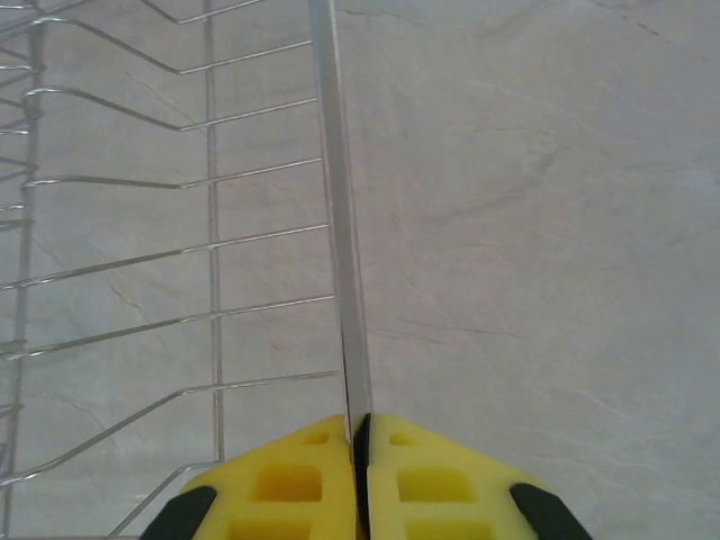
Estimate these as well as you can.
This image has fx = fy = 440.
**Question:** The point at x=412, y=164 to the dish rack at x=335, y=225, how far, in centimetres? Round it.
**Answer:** 5 centimetres.

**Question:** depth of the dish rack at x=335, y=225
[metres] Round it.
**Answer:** 0.21 metres.

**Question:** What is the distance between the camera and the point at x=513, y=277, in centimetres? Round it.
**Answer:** 18 centimetres.

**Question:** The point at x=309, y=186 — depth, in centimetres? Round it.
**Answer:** 22 centimetres.

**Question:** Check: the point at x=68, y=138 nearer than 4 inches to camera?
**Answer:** No.

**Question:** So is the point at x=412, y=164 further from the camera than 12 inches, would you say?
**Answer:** No.

